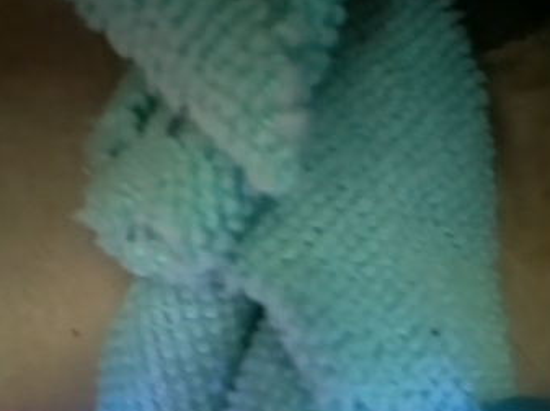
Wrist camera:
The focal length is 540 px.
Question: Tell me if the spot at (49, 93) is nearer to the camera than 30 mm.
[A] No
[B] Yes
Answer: A

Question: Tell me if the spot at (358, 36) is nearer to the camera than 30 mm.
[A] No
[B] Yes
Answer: A

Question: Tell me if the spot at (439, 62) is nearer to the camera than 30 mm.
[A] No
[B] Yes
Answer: A

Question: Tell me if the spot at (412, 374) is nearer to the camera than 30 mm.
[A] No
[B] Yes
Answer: A

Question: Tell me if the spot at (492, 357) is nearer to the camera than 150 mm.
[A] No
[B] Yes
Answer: B

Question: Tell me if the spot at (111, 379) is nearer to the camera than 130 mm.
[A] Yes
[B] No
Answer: A

